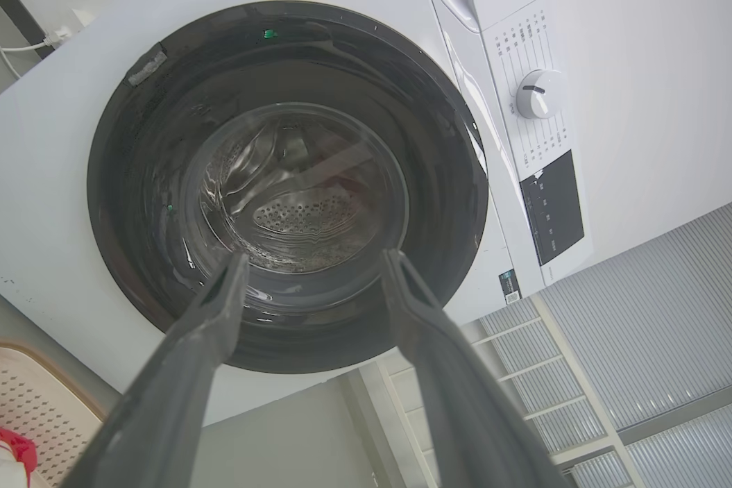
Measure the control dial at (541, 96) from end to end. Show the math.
Physical size ≈ 5.5 cm
Opposite edges: (541, 69), (541, 118)
Size in pixels = 118 − 69 = 49 px
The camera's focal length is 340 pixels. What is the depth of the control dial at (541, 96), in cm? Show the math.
Distance from the camera = focal length × physical size ÷ size in pixels = 340 × 5.5 ÷ 49 = 38.2 cm
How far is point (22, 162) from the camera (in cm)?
40.7
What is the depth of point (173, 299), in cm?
48.0
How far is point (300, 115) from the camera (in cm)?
41.6
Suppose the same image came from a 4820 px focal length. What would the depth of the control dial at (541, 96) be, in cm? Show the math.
Distance from the camera = focal length × physical size ÷ size in pixels = 4820 × 5.5 ÷ 49 = 541.0 cm
